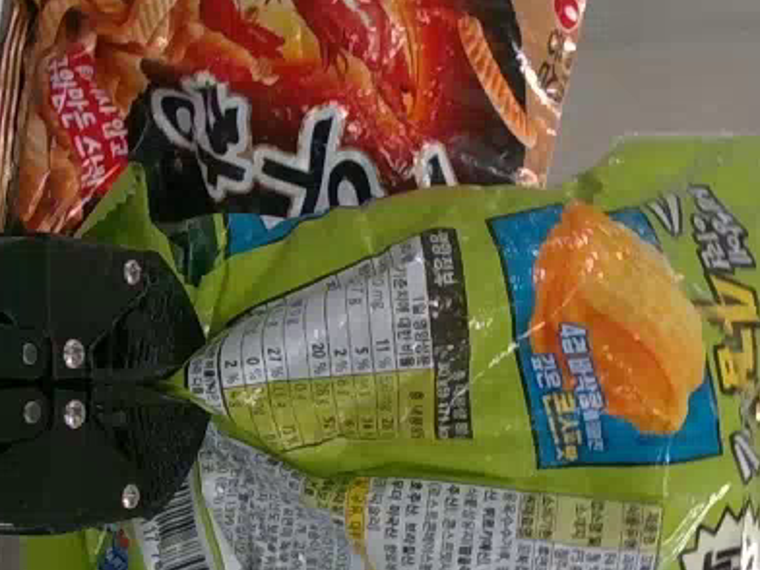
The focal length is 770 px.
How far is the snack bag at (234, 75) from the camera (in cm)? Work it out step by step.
Physical size ≈ 19.2 cm
Endpoints: (26, 75), (569, 75)
Size in the image = 569 − 26 = 543 px
Depth = focal length × physical size ÷ size in the image = 770 × 19.2 ÷ 543 = 27.2 cm
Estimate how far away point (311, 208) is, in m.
0.266
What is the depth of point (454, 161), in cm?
27.4
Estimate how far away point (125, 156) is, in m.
0.263
